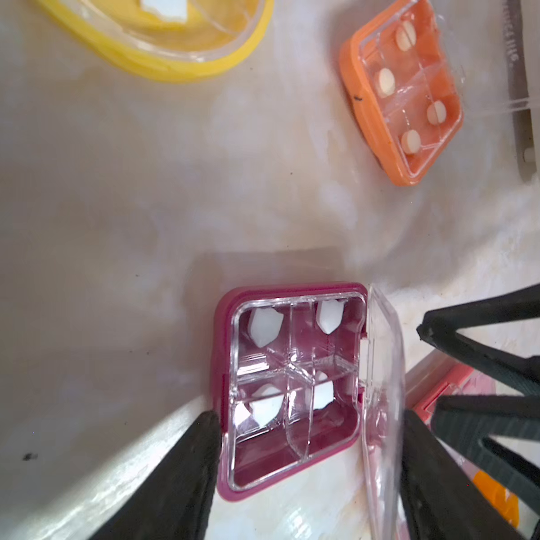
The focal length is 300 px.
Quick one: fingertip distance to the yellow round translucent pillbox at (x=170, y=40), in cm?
about 12 centimetres
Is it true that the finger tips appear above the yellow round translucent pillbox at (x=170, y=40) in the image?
no
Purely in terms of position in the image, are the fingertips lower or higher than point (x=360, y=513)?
higher
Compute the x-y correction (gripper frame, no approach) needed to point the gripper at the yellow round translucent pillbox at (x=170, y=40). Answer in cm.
left: 4 centimetres; up: 10 centimetres
